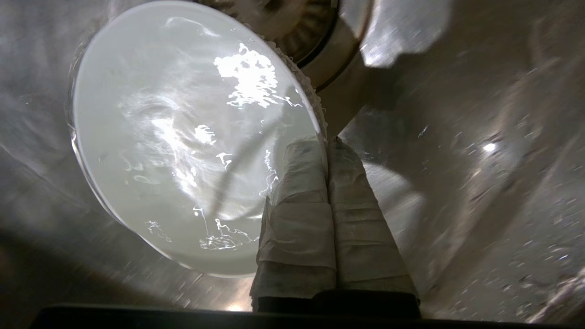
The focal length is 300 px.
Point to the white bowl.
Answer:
(183,133)

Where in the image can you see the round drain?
(315, 37)

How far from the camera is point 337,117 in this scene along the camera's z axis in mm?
208

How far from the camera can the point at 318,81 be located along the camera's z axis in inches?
7.74
